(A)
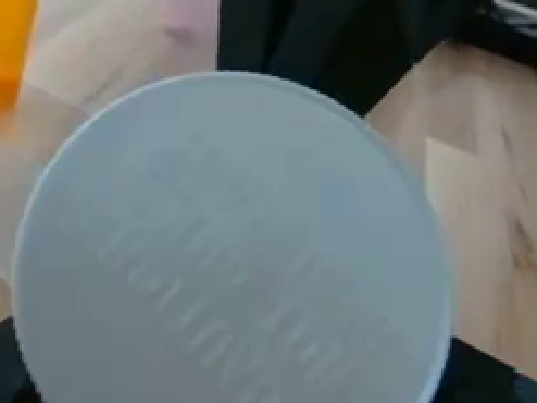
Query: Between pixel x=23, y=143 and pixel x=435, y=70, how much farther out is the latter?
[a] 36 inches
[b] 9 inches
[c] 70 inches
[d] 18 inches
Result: b
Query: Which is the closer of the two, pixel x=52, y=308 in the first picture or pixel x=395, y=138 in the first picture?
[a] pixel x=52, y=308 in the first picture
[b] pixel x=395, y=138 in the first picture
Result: a
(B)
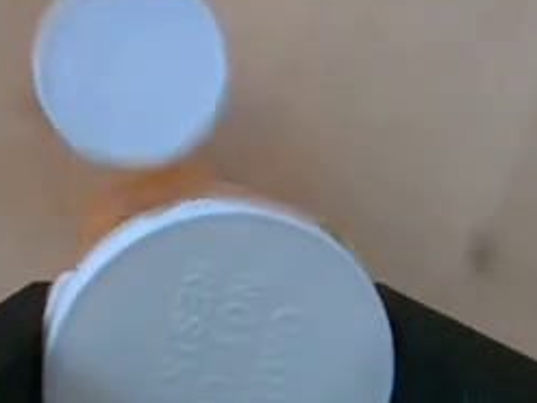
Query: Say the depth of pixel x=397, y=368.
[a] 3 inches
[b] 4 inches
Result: b
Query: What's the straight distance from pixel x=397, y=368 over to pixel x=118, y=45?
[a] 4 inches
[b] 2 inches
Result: b
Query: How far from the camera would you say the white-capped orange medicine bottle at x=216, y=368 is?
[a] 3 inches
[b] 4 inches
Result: a
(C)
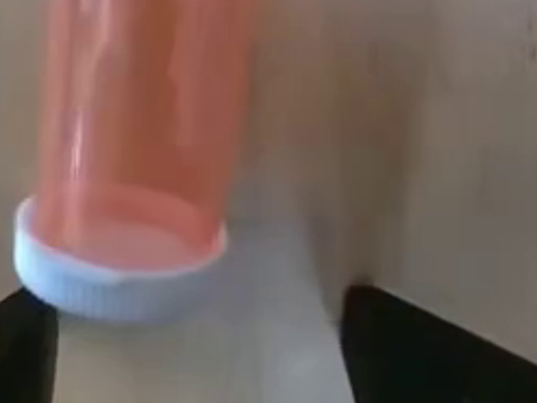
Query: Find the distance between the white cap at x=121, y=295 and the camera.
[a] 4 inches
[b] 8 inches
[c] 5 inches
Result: a
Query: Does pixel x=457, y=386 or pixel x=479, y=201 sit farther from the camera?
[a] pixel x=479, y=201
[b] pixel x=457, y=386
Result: a
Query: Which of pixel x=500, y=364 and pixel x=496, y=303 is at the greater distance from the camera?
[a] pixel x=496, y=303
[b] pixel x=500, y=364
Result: a
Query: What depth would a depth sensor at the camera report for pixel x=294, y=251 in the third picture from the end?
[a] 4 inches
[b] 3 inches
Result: b
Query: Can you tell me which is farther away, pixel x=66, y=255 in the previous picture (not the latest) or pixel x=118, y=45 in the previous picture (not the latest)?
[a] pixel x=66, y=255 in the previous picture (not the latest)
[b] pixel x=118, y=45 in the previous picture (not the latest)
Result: a
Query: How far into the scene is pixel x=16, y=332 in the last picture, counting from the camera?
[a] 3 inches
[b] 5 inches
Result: a
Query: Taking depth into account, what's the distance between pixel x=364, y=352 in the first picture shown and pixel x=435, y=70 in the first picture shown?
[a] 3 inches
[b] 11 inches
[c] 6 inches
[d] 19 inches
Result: d
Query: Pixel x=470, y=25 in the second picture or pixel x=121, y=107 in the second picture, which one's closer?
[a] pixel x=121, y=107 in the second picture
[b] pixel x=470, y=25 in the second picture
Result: a
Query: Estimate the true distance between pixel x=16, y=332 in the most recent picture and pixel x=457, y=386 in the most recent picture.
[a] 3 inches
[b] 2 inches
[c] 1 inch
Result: b
